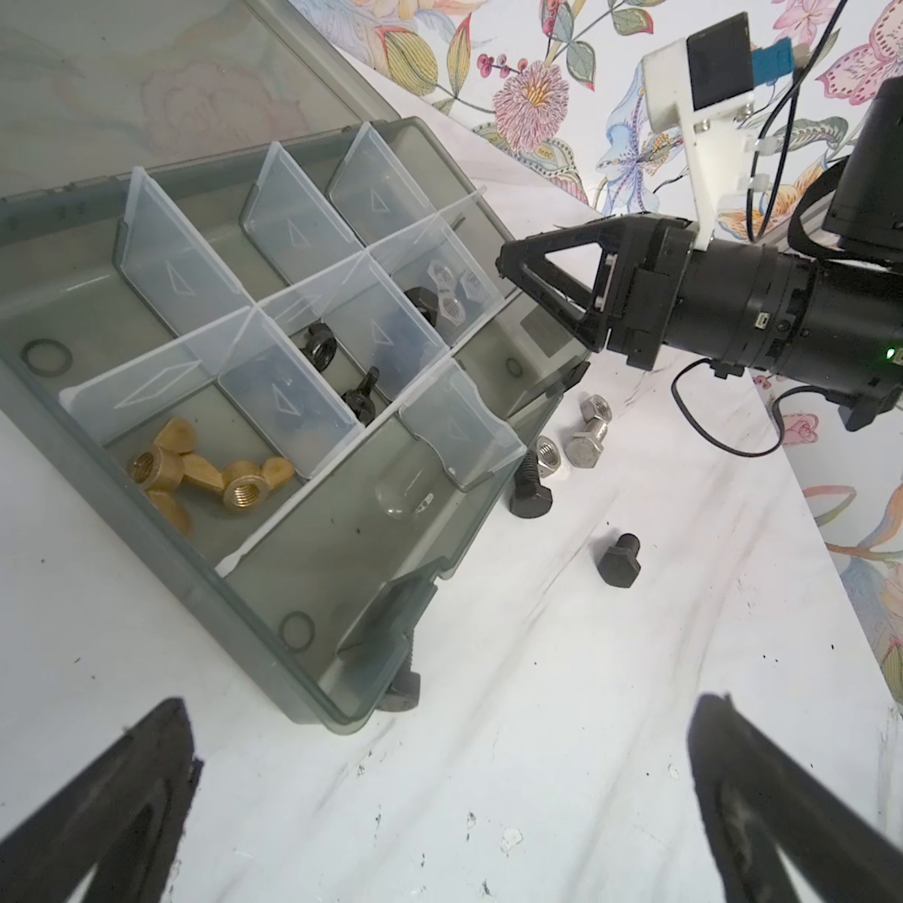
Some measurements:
**Question:** Of two statements, 'the black bolt @ <618, 566> is left of the centre' and 'the black bolt @ <618, 566> is right of the centre', which is false, the first or the second?
**Answer:** the first

**Question:** In photo terms, if a rope tied to the black bolt @ <618, 566> is pulled rightwards, does the black bolt @ <618, 566> move toward the centre or away from the centre?
**Answer:** away from the centre

**Question:** If you swept your gaze across the photo from one side edge to the other, which edge, right or left, should you start from to reach the grey organizer box @ <172, 271> as early as possible?
**Answer:** left

